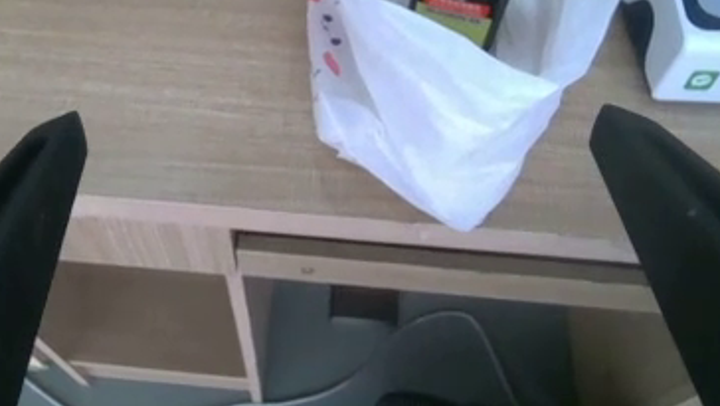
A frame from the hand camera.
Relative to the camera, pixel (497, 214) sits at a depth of 0.41 meters.
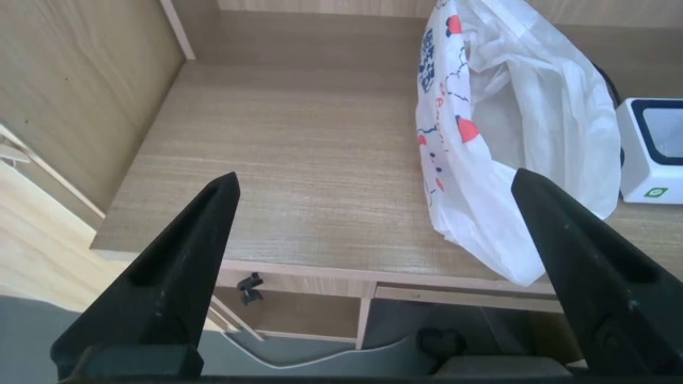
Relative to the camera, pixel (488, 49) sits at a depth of 0.49 meters.
